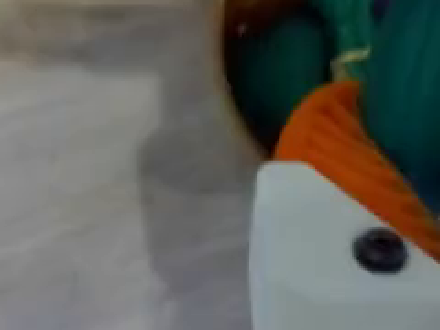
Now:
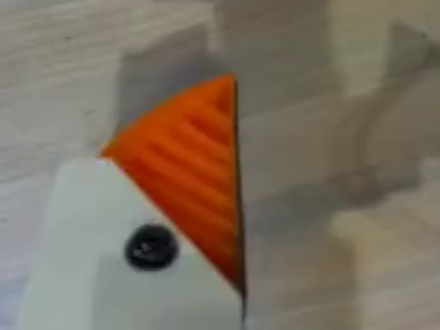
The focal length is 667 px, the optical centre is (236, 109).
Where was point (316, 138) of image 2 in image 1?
out of view
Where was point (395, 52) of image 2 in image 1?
out of view
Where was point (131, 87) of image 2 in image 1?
out of view
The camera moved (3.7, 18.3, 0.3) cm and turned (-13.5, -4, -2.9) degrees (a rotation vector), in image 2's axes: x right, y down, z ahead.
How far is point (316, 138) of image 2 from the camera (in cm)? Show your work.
In image 1: out of view, so can't triangulate
Depth ≈ 37.2 cm
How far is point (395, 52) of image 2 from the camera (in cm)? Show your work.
In image 1: out of view, so can't triangulate
Depth ≈ 37.2 cm
